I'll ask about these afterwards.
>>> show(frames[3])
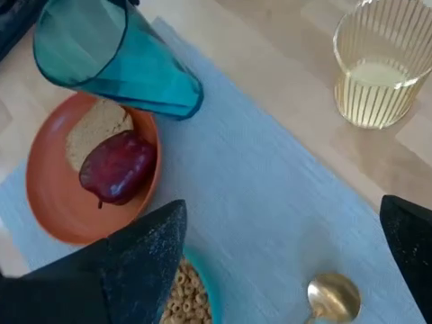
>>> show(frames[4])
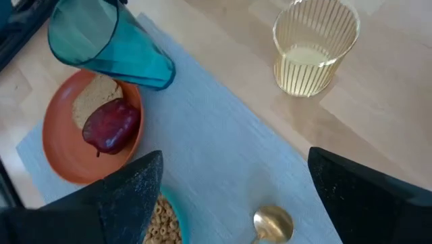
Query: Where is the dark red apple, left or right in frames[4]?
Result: left
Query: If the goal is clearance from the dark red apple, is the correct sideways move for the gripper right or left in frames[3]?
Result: right
